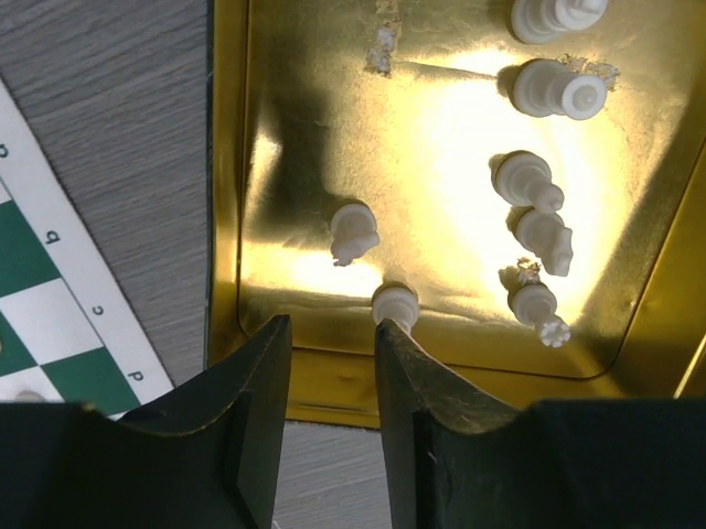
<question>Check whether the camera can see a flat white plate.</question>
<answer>No</answer>
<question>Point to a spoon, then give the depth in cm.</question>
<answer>Can't see any spoon</answer>
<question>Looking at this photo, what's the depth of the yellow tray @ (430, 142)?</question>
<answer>17.9 centimetres</answer>
